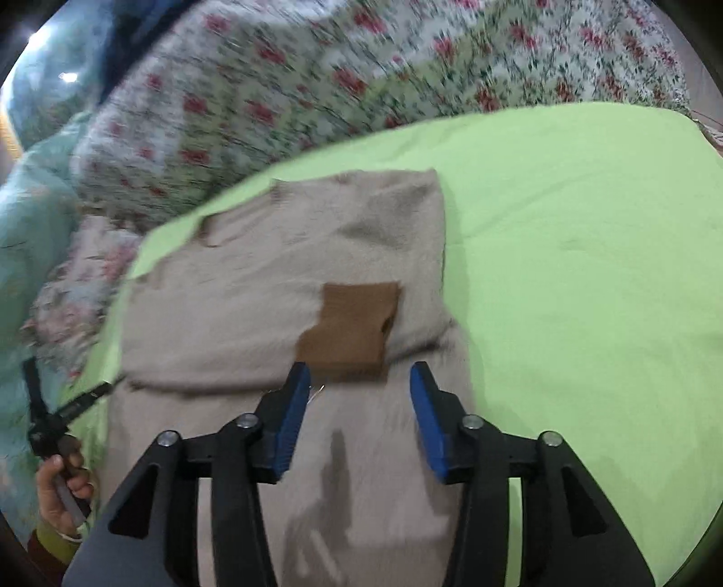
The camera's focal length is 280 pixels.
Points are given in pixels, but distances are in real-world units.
distance from point column 514, row 459 to point column 459, row 405 is roughly 2.9 centimetres
Point column 516, row 255 sits 18.3 centimetres from the camera.
The estimated distance from point column 188, row 328 to point column 324, row 208 is 20.2 centimetres.
The depth of point column 324, row 208 exceeds that of point column 514, row 459 by 22.1 centimetres.
